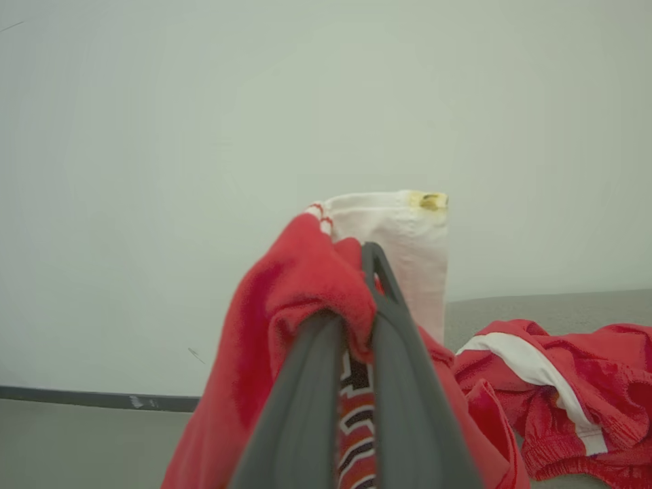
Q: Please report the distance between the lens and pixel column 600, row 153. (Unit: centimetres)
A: 42.1 centimetres.
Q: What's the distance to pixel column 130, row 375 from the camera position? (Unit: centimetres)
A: 78.7 centimetres.
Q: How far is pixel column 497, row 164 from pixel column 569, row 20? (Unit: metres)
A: 0.183 metres.
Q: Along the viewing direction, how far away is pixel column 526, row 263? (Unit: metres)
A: 0.506 metres.
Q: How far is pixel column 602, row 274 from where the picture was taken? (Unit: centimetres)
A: 48.8 centimetres.
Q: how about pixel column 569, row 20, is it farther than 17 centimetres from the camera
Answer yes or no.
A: Yes.
